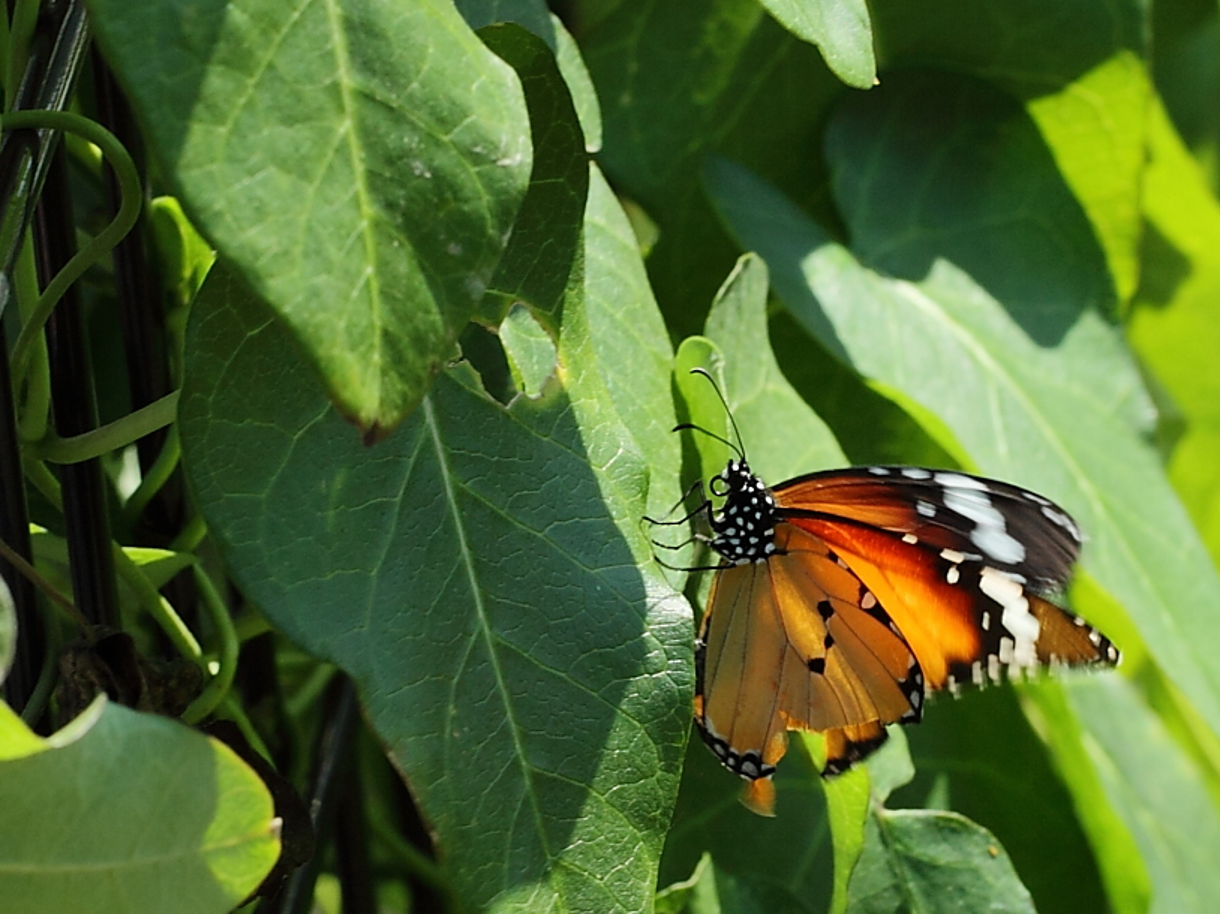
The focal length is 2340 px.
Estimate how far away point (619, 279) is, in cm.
23.1
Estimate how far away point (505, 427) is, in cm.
20.8
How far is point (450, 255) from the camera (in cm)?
18.1
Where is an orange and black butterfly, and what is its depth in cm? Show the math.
Location: (870, 604)
Edges: (696, 660), (1078, 541)
Size in pixels = sqrt((1078 - 696)**2 + (660 - 541)**2) = 400 px
Physical size ~ 4.4 cm
Depth = focal length * physical size / size in pixels = 2340 * 4.4 / 400 = 25.7 cm
